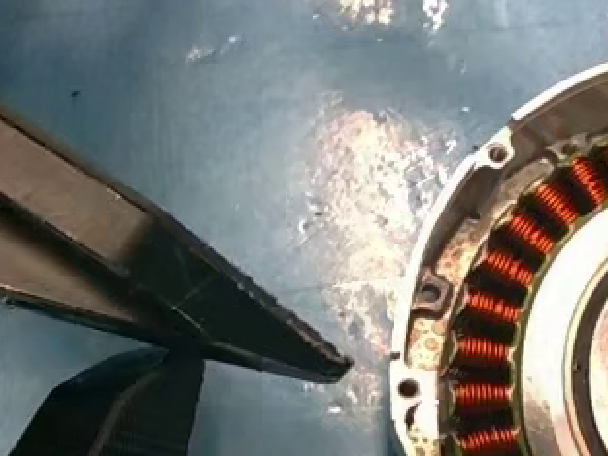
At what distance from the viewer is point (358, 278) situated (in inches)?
5.37

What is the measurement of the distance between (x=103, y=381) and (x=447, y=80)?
0.094 metres

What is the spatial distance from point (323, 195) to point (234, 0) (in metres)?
0.045

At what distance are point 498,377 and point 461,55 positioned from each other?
7.3 cm

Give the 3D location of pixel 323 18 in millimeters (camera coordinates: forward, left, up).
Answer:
(154, -4, 41)

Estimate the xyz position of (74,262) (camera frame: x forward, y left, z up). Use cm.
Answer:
(8.2, 2.4, -0.4)

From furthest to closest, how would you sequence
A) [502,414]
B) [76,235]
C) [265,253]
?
[265,253], [502,414], [76,235]

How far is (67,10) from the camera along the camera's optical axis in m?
0.157

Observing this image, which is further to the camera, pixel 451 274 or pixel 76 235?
pixel 451 274

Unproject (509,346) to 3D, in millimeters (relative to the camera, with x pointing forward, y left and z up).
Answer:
(103, -28, -16)

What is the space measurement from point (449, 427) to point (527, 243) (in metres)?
0.029

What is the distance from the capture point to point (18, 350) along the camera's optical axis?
135 mm

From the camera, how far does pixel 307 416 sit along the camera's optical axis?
12.8 centimetres

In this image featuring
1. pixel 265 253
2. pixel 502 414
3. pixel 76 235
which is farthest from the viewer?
pixel 265 253

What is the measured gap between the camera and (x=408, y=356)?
10.3 cm

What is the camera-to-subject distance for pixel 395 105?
0.147 meters

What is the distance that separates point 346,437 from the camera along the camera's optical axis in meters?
0.127

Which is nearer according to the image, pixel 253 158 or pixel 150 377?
pixel 150 377

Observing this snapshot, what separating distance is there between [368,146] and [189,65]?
1.51 inches

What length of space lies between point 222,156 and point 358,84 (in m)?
0.029

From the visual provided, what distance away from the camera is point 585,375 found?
99 millimetres

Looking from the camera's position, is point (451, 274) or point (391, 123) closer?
point (451, 274)

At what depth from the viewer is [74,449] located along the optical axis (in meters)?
0.069
